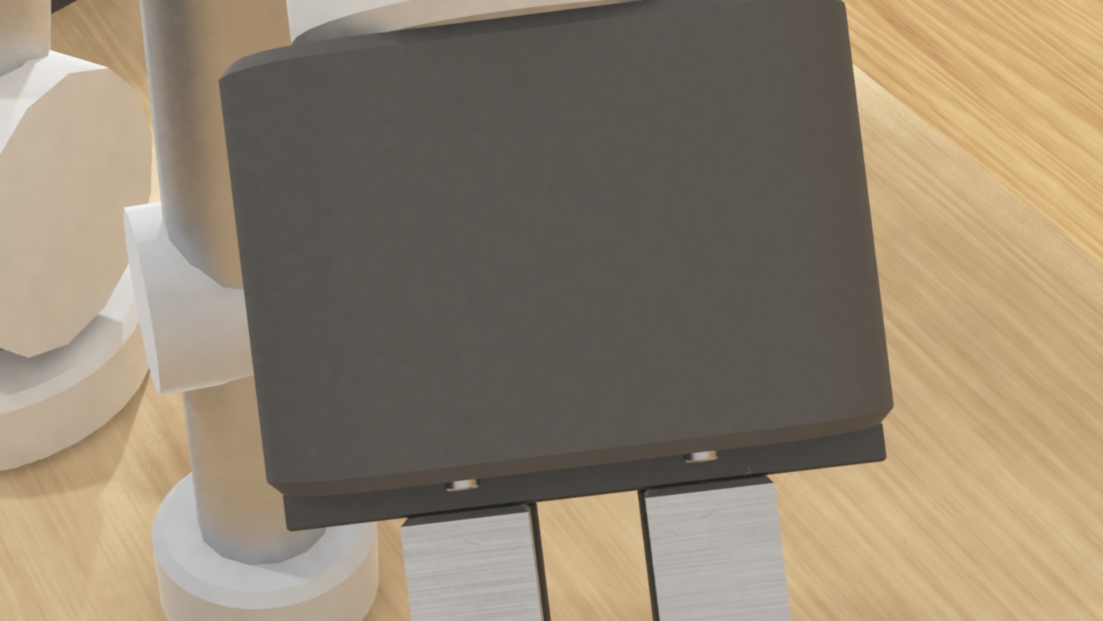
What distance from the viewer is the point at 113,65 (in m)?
0.963

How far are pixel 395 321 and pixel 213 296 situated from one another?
0.322m

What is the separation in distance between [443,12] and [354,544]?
42.2 centimetres

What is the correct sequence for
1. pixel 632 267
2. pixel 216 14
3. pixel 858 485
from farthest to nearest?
pixel 858 485, pixel 216 14, pixel 632 267

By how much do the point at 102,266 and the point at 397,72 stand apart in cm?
49.6

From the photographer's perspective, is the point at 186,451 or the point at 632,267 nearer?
the point at 632,267

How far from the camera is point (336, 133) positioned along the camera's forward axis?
0.281 meters

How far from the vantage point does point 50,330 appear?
2.406 feet

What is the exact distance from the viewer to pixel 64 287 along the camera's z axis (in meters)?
0.734

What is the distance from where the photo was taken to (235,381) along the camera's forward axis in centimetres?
61.9

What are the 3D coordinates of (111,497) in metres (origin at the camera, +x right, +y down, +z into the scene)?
(-0.161, 0.068, 0.742)

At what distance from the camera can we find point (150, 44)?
21.43 inches

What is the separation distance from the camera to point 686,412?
28.0cm

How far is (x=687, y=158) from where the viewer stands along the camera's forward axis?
280mm

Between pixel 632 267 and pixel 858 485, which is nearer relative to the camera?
pixel 632 267

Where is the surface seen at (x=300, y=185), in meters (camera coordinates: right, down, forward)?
(-0.035, -0.017, 0.282)

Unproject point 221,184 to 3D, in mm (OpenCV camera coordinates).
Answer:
(-92, -35, 566)

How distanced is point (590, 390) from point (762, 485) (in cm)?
3.5

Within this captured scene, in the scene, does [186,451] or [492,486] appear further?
[186,451]

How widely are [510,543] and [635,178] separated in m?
0.058

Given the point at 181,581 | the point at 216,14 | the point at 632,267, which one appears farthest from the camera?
the point at 181,581

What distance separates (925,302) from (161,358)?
14.45 inches

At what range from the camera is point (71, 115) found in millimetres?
705
